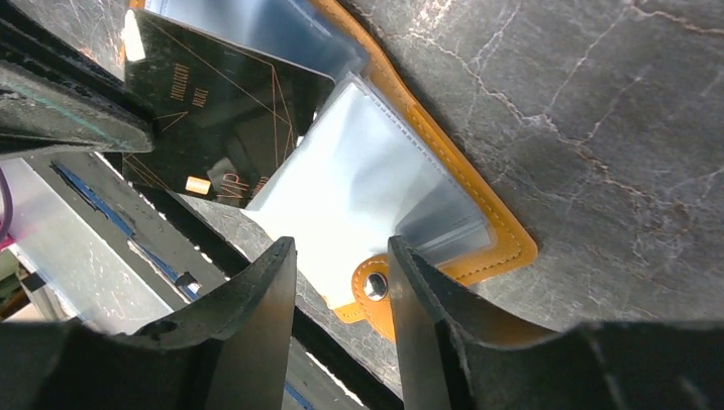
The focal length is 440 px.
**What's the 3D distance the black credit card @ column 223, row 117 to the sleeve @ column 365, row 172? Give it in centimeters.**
4.8

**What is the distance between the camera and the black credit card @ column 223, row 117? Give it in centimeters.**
13.5

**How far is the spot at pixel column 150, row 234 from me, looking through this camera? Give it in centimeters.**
30.3

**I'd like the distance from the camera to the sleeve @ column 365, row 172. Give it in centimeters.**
13.9

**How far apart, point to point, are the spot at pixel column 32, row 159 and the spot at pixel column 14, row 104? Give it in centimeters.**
31.2

